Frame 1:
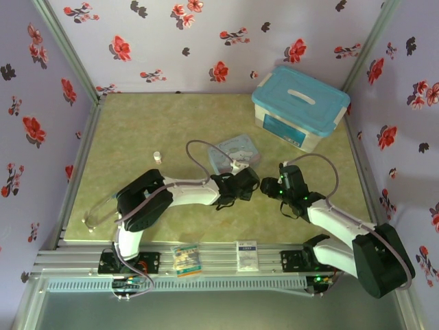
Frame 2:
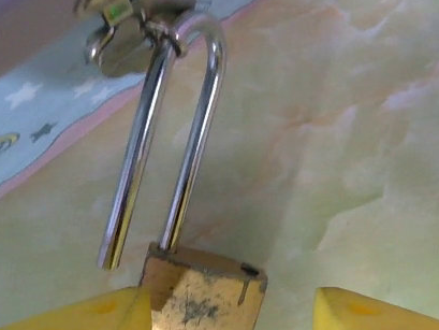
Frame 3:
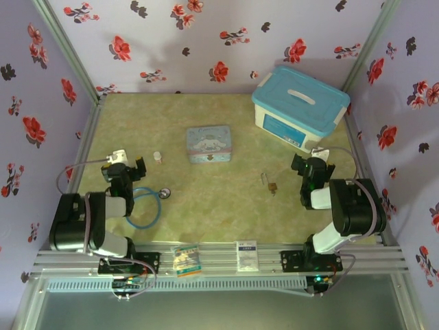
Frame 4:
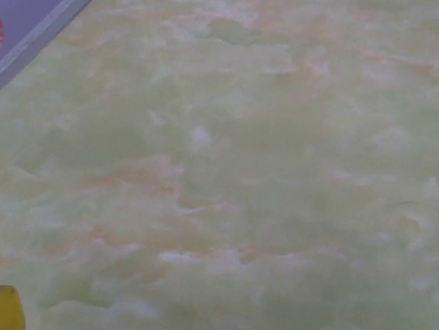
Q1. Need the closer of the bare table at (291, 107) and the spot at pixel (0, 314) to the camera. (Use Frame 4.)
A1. spot at pixel (0, 314)

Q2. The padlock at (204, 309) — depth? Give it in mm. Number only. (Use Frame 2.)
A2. 100

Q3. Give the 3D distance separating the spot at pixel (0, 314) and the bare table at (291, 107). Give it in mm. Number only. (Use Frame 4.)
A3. 180

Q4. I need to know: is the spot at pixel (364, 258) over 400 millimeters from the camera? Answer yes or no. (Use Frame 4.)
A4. no

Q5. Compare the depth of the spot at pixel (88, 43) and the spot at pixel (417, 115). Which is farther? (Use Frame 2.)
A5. spot at pixel (417, 115)

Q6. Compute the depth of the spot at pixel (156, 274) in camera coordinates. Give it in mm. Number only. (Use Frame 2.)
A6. 98

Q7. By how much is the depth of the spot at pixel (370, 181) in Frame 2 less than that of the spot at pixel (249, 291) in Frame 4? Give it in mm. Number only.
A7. 41

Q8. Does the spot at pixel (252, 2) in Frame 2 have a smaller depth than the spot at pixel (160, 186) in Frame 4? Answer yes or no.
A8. yes

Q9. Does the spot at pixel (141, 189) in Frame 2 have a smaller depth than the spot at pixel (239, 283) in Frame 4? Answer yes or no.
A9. yes

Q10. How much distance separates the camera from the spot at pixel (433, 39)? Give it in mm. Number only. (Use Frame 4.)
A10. 269

